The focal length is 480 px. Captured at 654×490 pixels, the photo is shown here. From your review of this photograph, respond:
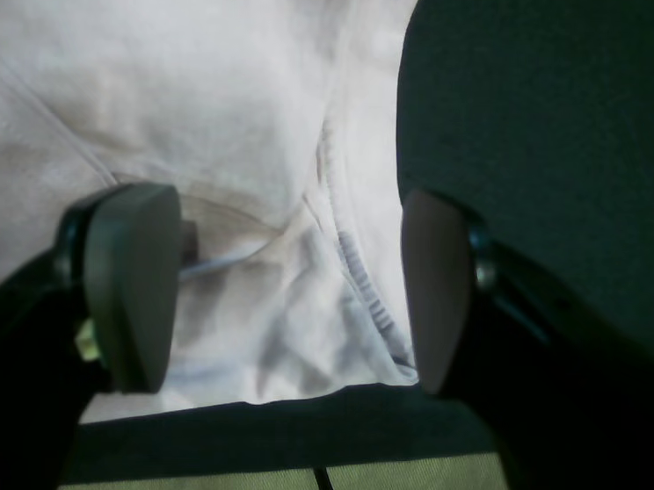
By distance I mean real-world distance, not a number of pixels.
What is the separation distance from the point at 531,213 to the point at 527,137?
3.2cm

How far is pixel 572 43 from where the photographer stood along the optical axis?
20.0 centimetres

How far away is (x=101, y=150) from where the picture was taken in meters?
0.160

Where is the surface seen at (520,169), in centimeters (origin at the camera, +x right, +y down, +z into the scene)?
(7.8, -3.1, 20.6)

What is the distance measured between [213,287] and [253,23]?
95 mm

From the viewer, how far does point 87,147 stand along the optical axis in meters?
0.159

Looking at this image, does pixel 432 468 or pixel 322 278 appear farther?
pixel 432 468

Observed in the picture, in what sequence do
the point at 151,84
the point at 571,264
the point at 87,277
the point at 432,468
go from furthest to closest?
the point at 432,468
the point at 571,264
the point at 151,84
the point at 87,277

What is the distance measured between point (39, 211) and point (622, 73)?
0.761 ft

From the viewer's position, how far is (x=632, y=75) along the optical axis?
0.209 meters

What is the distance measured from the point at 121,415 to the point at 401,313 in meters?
0.120

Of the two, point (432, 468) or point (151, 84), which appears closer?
point (151, 84)

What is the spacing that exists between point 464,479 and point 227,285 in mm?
1102

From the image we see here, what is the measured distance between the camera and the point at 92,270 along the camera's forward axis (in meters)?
0.077

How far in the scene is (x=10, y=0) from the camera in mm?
145

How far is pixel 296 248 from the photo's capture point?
0.603ft

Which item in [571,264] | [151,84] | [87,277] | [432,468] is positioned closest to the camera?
[87,277]

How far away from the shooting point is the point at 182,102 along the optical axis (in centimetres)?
16.3

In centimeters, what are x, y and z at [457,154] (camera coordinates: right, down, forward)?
(5.1, -3.6, 19.8)

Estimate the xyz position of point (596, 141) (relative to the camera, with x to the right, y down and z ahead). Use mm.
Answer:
(111, -43, 212)

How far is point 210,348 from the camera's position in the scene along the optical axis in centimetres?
18.4

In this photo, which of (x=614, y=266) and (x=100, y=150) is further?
(x=614, y=266)

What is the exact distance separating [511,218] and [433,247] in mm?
125
